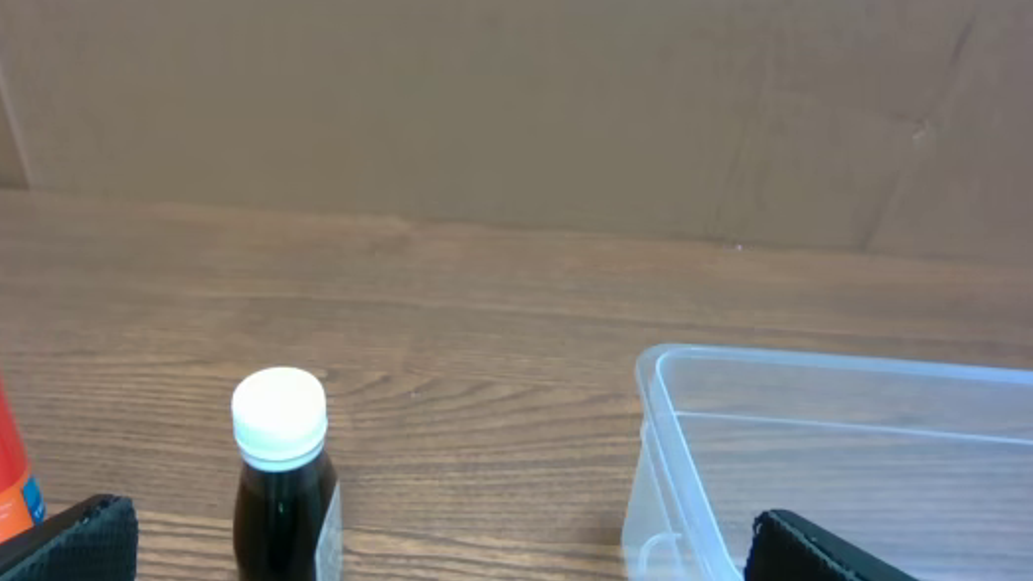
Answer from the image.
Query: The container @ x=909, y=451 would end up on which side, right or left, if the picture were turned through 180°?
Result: Left.
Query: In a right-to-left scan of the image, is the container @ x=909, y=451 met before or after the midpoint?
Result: Before.
